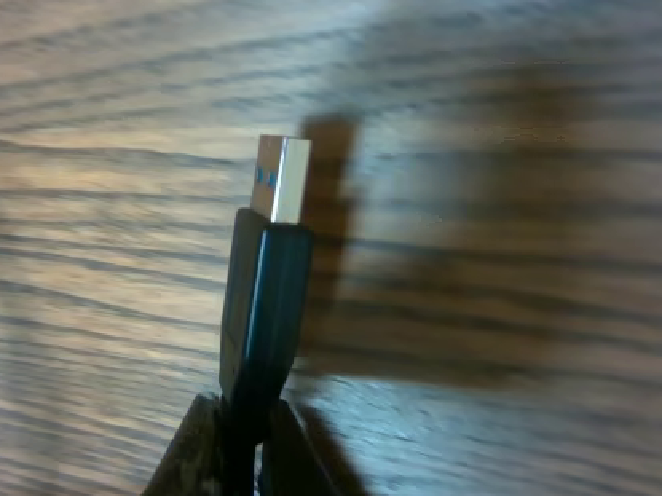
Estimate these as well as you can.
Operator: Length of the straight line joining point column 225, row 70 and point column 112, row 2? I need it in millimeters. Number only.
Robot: 27
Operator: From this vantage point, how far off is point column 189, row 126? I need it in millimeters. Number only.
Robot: 98
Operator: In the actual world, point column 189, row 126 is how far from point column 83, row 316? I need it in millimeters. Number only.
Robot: 54
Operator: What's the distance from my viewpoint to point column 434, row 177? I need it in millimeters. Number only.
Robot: 92
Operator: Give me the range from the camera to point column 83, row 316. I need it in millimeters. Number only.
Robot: 116
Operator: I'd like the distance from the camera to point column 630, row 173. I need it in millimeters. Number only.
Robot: 87
